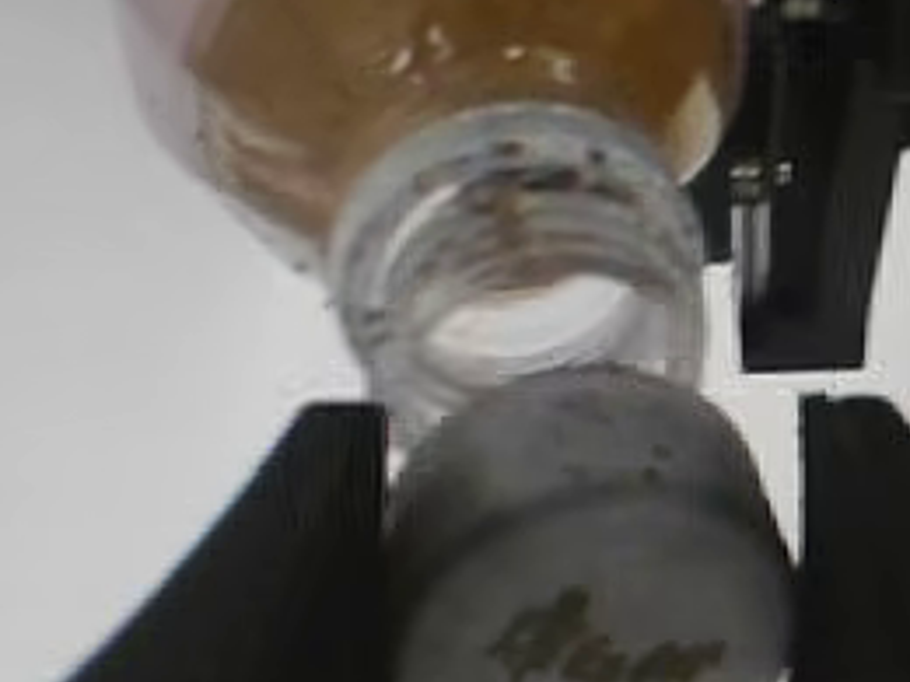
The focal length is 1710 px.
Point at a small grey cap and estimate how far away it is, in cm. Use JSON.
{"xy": [589, 561], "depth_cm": 10.8}
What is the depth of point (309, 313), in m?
0.405
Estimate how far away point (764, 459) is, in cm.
46.5
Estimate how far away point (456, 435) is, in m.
0.115
